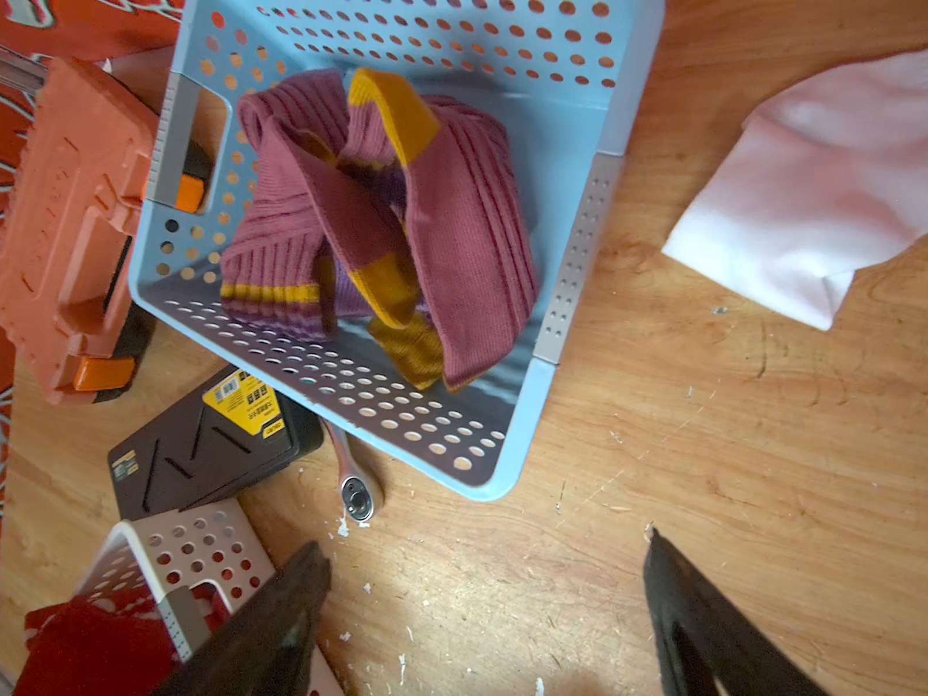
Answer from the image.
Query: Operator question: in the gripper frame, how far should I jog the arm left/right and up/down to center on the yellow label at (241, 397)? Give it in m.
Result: 0.199m to the left, 0.090m down
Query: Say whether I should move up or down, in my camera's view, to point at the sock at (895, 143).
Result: Up
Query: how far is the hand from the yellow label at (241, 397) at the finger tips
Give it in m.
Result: ~0.293m
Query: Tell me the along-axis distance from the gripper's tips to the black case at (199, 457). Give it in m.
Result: ~0.191m
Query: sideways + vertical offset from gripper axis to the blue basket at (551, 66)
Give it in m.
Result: 0.033m to the right, 0.117m up
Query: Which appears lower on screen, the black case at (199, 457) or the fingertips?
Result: The fingertips
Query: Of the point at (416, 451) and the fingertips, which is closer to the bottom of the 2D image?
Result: The fingertips
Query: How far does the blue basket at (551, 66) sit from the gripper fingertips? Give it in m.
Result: ~0.226m
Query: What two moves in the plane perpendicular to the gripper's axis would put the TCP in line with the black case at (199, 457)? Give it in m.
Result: 0.248m to the left, 0.145m down
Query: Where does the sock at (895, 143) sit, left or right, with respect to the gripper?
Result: Right
